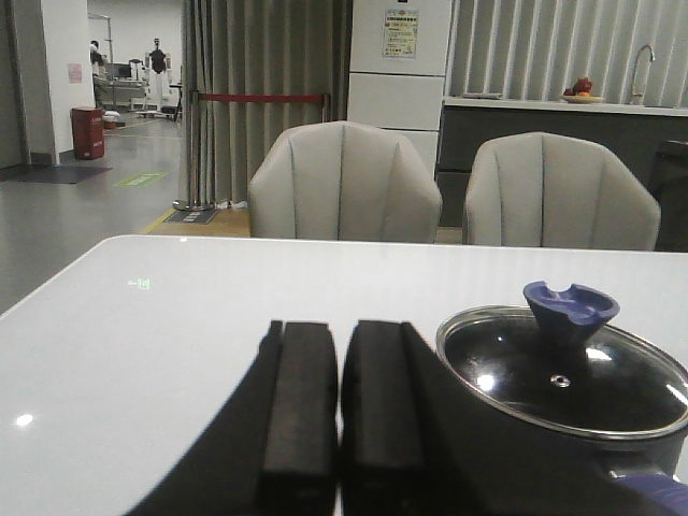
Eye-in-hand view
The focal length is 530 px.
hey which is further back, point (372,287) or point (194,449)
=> Point (372,287)
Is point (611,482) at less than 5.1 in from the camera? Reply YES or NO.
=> YES
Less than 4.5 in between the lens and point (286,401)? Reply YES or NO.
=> YES
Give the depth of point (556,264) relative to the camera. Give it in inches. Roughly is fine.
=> 34 in
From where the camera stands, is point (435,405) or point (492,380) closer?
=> Point (435,405)
